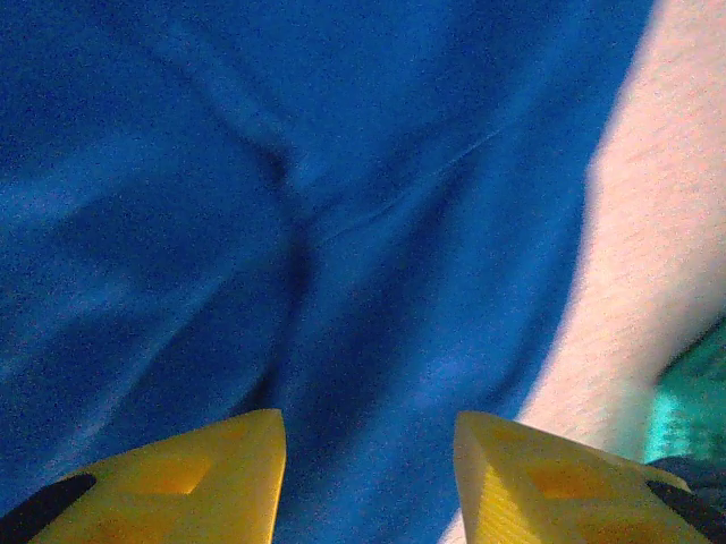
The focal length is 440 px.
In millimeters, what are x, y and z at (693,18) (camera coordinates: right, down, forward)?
(165, -126, 218)

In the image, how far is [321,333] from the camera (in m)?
0.121

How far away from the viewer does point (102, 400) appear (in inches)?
3.81

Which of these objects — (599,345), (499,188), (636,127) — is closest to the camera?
(499,188)

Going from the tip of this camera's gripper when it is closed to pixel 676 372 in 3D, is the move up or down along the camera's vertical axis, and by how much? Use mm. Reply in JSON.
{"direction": "down", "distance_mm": 39}

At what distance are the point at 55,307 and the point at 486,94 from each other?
0.437 feet

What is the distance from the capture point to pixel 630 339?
275 millimetres

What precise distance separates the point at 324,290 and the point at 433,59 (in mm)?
77

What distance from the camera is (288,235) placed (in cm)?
11.5

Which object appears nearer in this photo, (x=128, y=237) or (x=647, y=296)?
(x=128, y=237)

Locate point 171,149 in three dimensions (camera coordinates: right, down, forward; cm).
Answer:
(-4.2, -2.7, 9.6)

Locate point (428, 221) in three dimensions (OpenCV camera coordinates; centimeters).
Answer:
(2.0, -1.6, 13.8)

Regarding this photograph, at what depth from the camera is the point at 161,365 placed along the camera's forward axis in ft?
0.330

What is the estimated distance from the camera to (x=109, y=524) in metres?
0.057

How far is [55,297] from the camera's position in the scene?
3.41 inches

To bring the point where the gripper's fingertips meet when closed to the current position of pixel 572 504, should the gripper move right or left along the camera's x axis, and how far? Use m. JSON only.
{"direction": "right", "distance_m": 0.026}

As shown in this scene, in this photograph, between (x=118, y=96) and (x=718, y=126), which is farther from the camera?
(x=718, y=126)

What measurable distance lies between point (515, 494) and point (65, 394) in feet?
0.299

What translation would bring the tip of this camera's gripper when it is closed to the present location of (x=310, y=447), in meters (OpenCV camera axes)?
(-0.016, 0.015, 0.029)

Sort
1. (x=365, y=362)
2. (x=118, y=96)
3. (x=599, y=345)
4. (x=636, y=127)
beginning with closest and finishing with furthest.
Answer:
(x=118, y=96) < (x=365, y=362) < (x=636, y=127) < (x=599, y=345)

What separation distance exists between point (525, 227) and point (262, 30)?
0.374 feet

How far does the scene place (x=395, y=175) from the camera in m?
0.130

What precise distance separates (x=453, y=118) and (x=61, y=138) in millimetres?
105

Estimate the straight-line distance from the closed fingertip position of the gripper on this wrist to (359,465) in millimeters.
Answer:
45

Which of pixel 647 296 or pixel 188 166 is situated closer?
pixel 188 166

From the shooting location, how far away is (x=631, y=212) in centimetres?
23.3

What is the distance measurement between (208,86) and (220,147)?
0.044ft
